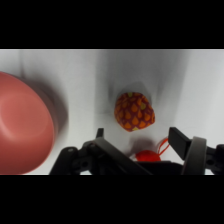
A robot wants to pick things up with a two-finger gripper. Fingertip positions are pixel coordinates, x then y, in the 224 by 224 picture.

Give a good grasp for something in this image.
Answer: [[112, 124], [151, 94]]

